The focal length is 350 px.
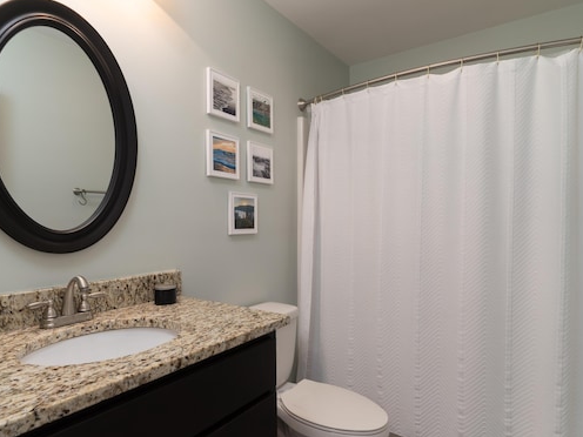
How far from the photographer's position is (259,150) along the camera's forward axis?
1841 mm

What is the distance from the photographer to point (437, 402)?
1764 millimetres

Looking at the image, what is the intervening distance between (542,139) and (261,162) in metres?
1.26

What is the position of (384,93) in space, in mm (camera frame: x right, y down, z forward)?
(491, -672, 1933)

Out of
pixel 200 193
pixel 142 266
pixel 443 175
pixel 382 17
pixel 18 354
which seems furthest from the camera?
pixel 382 17

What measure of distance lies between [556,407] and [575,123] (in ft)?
3.85

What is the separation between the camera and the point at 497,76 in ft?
5.50

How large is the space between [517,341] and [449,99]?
1.15 metres

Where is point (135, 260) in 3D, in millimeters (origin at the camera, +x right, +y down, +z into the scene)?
(-584, 156, 1244)

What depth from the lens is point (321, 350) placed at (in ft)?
6.91

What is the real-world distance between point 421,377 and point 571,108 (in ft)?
4.50

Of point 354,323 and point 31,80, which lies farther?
point 354,323

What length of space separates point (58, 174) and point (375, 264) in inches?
60.7

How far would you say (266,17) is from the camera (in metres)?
1.91

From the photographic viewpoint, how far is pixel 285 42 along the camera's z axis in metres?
2.06

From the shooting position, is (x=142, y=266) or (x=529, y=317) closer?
(x=142, y=266)

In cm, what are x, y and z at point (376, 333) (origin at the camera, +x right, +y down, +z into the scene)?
(45, 62, 192)

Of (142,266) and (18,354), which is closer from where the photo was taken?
(18,354)

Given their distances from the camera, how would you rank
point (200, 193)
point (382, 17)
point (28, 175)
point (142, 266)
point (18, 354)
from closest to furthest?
point (18, 354) → point (28, 175) → point (142, 266) → point (200, 193) → point (382, 17)

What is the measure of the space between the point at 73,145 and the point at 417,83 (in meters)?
1.62

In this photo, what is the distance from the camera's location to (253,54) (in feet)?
5.96

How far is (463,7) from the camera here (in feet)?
6.79

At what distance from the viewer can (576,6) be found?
82.8 inches
